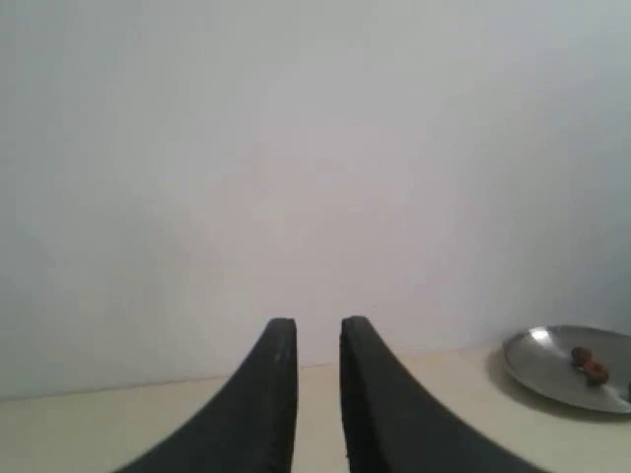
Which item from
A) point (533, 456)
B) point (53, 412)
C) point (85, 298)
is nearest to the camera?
point (533, 456)

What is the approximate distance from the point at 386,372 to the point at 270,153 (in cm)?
58.3

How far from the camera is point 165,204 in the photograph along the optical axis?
2.168 feet

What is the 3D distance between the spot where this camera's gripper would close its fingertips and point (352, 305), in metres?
0.611

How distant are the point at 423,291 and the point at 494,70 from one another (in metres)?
0.323

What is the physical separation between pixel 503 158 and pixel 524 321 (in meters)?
0.258

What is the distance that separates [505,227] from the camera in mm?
709

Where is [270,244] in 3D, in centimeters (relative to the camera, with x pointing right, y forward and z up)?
(-6.1, 68.8, -3.8)

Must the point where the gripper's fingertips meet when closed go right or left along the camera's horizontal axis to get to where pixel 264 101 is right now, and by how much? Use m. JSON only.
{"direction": "left", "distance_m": 0.066}

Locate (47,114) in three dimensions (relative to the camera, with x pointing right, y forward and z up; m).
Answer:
(-0.337, 0.622, 0.131)

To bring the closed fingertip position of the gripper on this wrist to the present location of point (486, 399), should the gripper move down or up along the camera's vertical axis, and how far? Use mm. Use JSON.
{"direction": "down", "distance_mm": 193}

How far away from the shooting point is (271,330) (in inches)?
4.14

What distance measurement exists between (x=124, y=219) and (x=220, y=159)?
15.4cm

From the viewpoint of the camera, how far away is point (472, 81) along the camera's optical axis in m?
0.653

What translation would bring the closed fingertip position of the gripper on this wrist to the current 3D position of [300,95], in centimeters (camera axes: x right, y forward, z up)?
(-2.0, 51.7, 19.5)

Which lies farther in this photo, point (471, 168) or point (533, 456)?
point (471, 168)

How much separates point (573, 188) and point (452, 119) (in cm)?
20.9

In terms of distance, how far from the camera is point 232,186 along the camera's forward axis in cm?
66.3

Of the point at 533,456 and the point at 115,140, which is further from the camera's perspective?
the point at 115,140

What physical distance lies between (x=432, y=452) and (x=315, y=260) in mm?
634

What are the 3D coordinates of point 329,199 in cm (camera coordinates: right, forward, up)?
(2.2, 67.7, 2.6)

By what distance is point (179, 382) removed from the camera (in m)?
0.682

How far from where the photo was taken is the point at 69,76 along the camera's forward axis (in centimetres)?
61.3

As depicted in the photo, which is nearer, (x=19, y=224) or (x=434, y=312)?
(x=19, y=224)

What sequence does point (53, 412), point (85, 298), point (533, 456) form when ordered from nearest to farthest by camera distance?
point (533, 456) → point (53, 412) → point (85, 298)

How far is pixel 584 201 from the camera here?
709mm

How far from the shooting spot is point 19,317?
0.682 meters
